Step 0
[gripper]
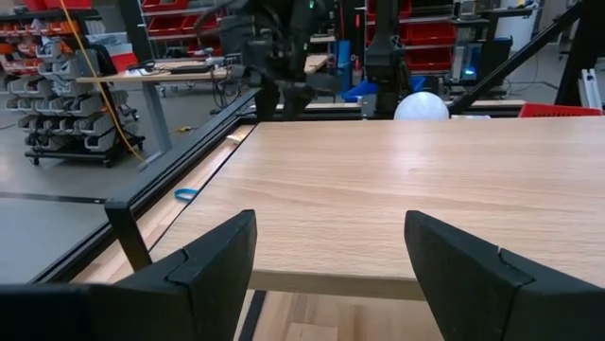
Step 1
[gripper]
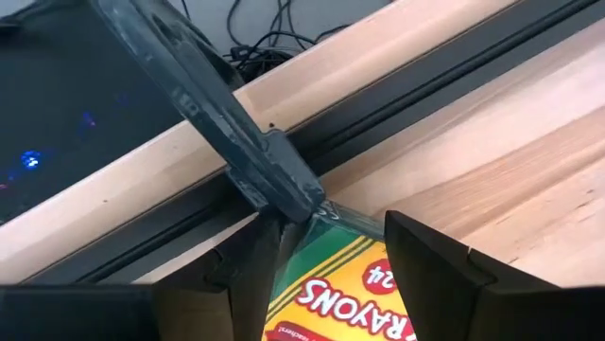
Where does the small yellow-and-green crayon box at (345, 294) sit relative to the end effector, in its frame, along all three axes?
0.3 inches right; 1.4 inches down; 0.2 inches forward.

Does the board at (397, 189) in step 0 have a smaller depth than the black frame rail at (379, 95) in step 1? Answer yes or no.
No.

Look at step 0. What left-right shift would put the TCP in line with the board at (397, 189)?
1.8 inches right.

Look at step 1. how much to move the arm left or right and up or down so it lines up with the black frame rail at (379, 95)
0.7 inches right; 1.7 inches up.

